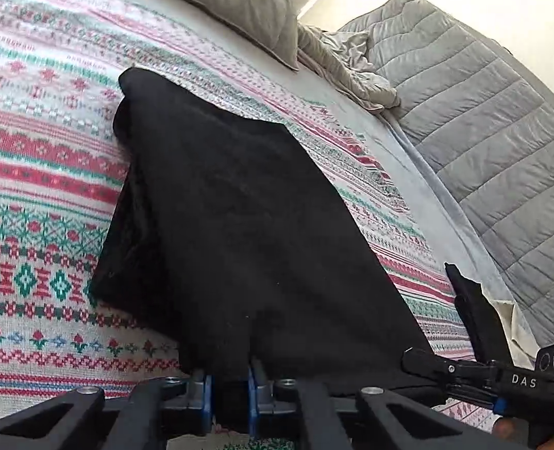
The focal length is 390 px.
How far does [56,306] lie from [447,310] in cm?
57.3

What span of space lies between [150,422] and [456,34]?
1783 millimetres

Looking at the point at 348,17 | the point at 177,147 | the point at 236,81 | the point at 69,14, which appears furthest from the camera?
the point at 348,17

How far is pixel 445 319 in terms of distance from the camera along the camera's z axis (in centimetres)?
52.7

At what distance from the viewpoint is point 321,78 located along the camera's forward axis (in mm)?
1151

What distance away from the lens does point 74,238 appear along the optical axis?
171mm

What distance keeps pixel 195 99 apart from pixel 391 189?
1.866 feet

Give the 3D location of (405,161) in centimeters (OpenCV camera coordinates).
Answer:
(42.6, -21.5, 120.6)

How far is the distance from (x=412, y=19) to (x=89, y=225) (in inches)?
71.75

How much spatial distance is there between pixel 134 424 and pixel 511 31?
6.041 ft

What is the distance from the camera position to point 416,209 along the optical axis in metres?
0.870

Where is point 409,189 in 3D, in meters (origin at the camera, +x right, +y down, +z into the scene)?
(0.350, -0.098, 0.967)

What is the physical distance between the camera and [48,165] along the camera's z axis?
0.616ft

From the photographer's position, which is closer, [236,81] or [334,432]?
[334,432]

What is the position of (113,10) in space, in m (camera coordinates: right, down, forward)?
(-0.202, -0.293, 0.417)

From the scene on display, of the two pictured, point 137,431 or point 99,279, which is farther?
point 99,279

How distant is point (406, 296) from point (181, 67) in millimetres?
386

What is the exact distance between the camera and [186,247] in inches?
6.08

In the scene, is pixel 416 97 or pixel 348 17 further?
pixel 348 17

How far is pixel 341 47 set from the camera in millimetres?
1548

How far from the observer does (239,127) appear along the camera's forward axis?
330 millimetres

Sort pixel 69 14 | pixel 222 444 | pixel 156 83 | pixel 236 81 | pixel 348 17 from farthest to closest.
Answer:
pixel 348 17, pixel 236 81, pixel 69 14, pixel 156 83, pixel 222 444

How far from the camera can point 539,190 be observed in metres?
1.046
